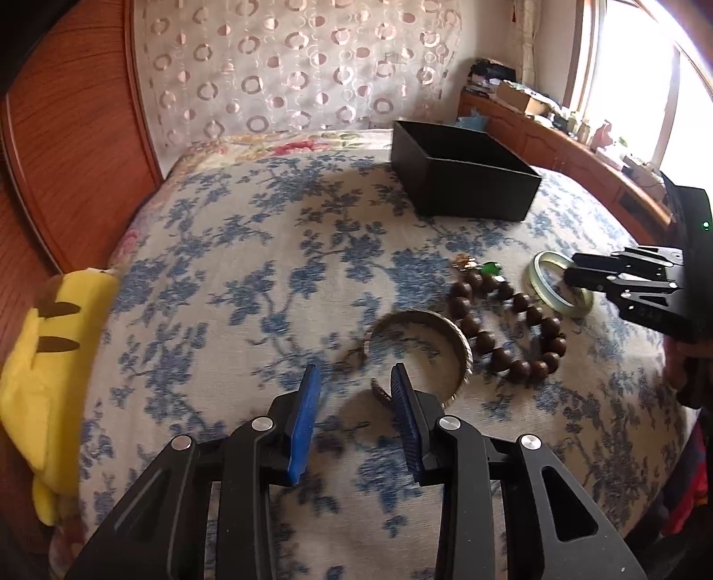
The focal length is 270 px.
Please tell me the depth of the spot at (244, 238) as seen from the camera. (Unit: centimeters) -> 21.0
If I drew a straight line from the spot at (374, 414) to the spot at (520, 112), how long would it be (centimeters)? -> 193.9
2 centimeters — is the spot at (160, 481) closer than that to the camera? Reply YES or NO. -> NO
